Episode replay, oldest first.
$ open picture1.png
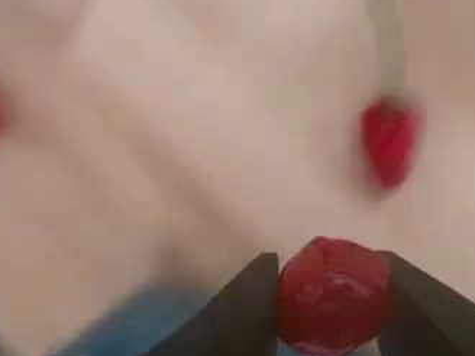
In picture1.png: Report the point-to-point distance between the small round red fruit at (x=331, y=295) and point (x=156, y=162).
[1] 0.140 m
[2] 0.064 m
1

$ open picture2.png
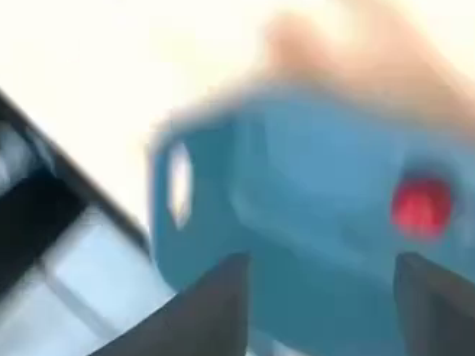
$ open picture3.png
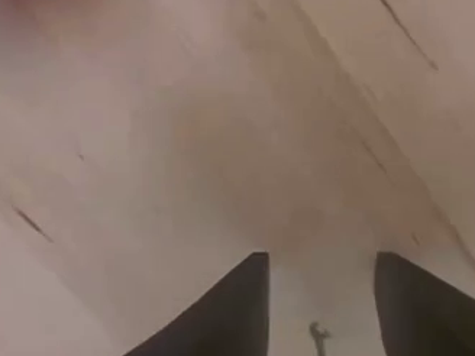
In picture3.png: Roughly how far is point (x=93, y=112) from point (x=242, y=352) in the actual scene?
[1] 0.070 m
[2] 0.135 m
1

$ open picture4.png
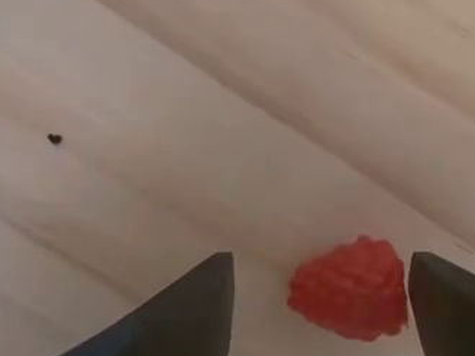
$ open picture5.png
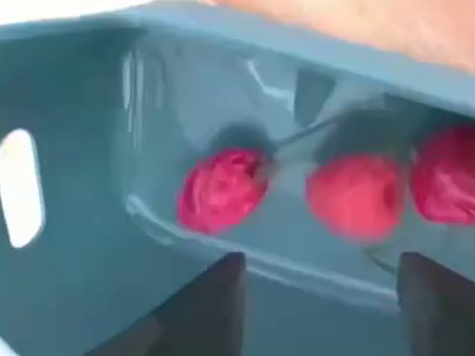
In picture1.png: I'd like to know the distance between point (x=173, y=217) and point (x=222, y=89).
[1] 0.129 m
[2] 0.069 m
2

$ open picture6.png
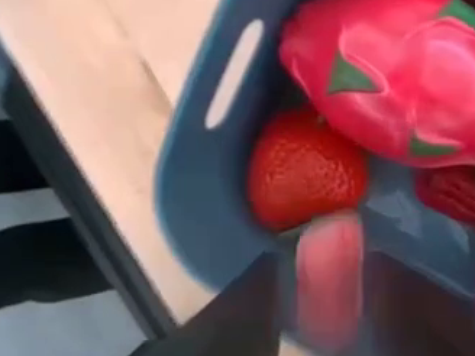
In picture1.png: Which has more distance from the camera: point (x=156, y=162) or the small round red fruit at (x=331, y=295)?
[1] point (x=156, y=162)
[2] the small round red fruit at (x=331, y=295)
1

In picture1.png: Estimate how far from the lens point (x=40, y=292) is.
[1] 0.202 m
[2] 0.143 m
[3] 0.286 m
3

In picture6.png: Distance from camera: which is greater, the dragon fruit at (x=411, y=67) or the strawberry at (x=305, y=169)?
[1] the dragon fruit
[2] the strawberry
2

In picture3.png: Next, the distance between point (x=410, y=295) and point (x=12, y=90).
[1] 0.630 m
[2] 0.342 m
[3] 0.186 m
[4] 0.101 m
4

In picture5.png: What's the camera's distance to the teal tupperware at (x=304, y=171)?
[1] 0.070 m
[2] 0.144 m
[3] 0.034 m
2

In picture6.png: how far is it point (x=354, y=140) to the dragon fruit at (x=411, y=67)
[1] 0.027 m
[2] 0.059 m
1

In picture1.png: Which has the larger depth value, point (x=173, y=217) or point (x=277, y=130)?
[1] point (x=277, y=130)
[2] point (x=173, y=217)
2

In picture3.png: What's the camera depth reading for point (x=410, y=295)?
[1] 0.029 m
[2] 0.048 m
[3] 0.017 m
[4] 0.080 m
4

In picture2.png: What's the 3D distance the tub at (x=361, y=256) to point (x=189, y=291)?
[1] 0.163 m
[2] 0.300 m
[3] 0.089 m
1

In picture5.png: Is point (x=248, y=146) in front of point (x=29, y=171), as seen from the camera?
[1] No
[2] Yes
2

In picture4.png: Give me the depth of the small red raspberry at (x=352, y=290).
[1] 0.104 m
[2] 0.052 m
1

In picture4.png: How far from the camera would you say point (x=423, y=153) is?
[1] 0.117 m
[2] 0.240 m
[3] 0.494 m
1

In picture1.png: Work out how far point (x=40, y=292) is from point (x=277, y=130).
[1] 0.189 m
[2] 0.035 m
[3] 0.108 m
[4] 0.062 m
1

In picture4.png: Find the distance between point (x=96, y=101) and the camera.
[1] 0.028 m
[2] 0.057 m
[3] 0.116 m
3

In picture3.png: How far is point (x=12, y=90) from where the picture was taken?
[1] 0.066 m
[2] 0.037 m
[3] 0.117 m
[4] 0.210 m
3

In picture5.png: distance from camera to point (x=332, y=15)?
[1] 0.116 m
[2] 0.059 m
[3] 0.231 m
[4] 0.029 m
1

